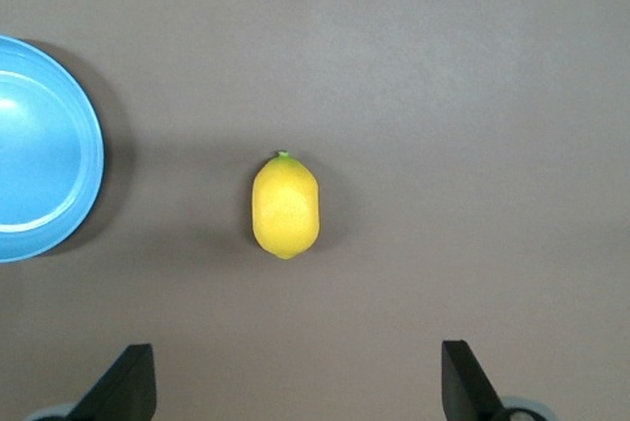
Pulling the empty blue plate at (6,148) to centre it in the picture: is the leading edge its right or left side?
right

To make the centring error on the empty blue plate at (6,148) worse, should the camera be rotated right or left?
right

